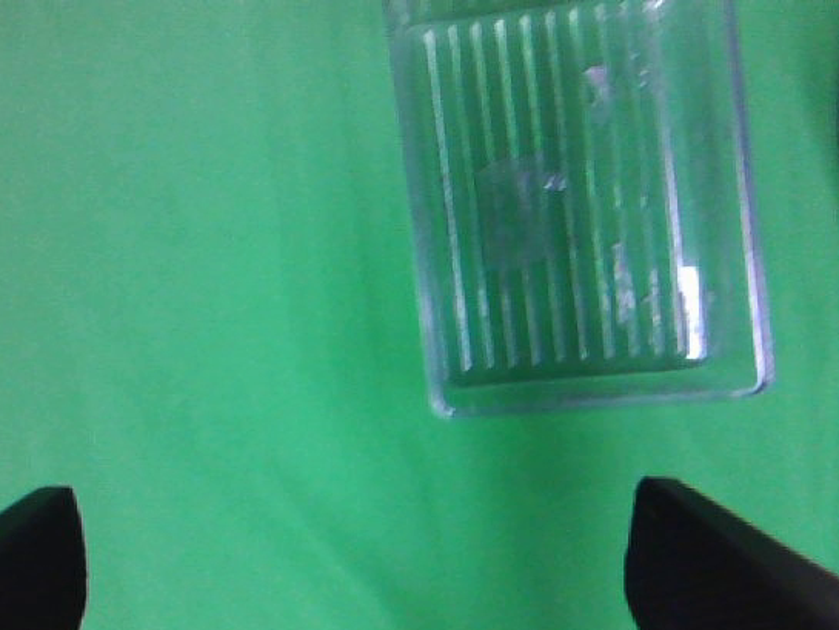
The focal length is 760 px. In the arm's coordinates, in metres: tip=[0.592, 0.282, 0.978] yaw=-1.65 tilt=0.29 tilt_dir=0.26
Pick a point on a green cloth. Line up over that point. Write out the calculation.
Green cloth: at (139, 291)
Going straight down, the gripper lands at: (393, 358)
Error right in the image ≈ -0.126 m
Error up in the image ≈ 0.028 m
Image right, in the arm's axes = (cos(yaw), sin(yaw)) = (cos(-1.65), sin(-1.65)) = (-0.079, -0.997)
Image up, in the arm's axes = (-sin(yaw), cos(yaw)) = (0.997, -0.079)
Move = error right * image right + error up * image up = -0.126 * (-0.079, -0.997) + 0.028 * (0.997, -0.079) = (0.038, 0.123) m
Target = tip + move = (0.592, 0.282) + (0.038, 0.123) = (0.630, 0.405) m
Distance to move = sqrt(0.038^2 + 0.123^2) = 0.129 m
Already lined up (within 0.02 m)? 0.129 >= 0.02, so no
